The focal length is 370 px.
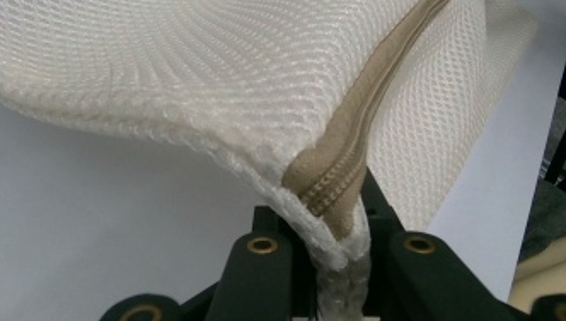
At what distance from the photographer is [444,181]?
155mm

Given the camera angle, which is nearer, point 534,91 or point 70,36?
point 70,36

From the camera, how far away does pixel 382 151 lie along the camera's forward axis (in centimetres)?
13.9

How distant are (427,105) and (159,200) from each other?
0.381ft

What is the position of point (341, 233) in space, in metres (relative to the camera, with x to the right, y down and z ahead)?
(0.012, 0.015, 0.075)

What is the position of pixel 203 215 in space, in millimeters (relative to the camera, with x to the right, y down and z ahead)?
(-28, 20, 131)

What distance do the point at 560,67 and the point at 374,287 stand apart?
26.0 centimetres

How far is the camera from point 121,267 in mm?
117

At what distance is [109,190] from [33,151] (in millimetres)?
31

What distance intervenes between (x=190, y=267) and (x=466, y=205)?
127mm

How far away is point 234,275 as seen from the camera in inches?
2.46

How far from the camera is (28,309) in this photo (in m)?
0.10

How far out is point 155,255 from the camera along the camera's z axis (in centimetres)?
12.3

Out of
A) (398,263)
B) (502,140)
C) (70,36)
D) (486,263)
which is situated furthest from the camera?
(502,140)

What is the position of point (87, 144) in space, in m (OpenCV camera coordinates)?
(-0.073, -0.006, 0.138)

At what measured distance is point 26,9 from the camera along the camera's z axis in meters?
0.12

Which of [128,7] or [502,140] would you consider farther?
[502,140]

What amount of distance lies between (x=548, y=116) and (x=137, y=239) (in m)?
0.24

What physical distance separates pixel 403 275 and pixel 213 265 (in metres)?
0.08

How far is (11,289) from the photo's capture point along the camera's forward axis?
106 mm

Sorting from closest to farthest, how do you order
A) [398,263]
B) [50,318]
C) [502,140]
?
1. [398,263]
2. [50,318]
3. [502,140]

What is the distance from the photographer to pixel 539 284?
7.82 inches

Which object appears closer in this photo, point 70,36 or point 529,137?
point 70,36
